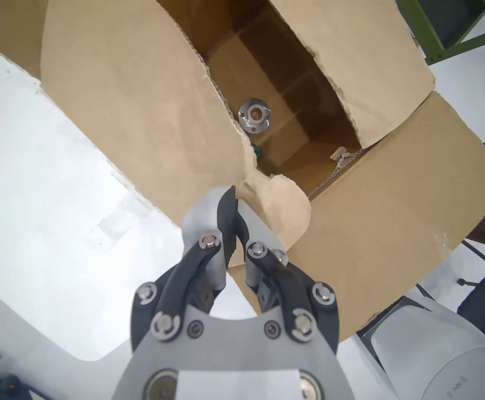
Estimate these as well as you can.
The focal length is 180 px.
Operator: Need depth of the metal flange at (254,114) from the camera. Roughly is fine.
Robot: about 30 cm
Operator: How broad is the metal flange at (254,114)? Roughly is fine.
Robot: about 6 cm
